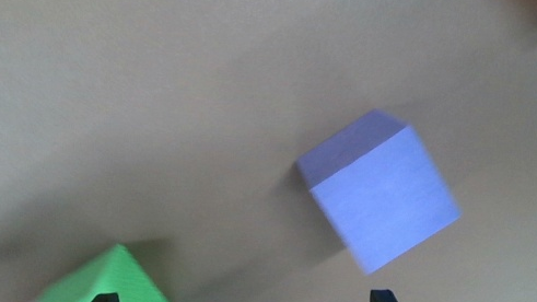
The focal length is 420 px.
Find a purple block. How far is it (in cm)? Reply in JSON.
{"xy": [374, 179], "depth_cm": 21.7}
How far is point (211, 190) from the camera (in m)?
0.27
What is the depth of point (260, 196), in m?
0.28
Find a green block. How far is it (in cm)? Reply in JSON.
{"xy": [114, 270], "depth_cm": 25.0}
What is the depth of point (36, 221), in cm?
26.8
